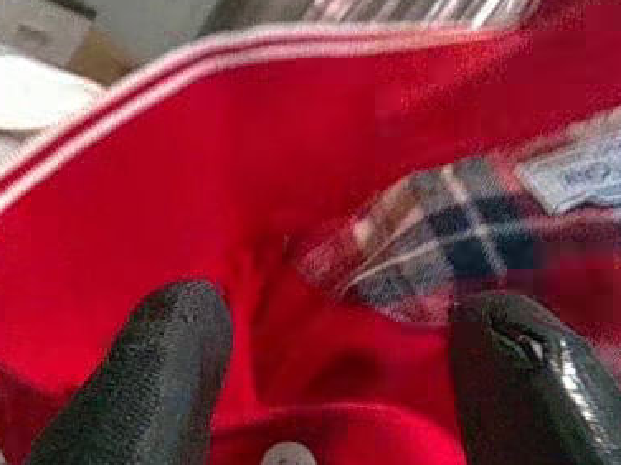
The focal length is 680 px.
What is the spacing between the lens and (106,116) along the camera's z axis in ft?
0.56

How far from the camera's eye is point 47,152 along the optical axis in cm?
16.2

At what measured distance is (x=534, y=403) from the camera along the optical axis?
0.238 feet

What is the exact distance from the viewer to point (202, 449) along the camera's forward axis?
0.249ft

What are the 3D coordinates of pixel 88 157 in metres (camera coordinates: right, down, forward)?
(-0.057, -0.019, 0.167)

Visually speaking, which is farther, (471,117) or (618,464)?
(471,117)

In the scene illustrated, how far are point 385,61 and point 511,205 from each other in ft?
0.19

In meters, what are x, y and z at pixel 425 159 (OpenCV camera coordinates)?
(0.032, -0.021, 0.193)

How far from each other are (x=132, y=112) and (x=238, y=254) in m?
0.05

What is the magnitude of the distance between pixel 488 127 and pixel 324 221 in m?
0.05

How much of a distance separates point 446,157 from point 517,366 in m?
0.12

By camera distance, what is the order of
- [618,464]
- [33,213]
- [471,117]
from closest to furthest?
[618,464], [33,213], [471,117]

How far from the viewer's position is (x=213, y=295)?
95mm

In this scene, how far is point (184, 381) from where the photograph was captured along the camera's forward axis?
72mm

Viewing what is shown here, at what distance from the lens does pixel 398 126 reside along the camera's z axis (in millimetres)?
197

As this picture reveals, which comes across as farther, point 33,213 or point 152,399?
point 33,213

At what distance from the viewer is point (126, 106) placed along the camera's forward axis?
174mm

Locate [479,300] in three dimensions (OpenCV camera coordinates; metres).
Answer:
(0.023, 0.009, 0.093)

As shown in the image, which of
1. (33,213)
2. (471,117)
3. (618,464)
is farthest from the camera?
(471,117)

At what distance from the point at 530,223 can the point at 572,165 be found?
22 millimetres

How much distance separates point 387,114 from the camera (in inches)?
7.77

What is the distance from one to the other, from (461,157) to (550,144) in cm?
2.4
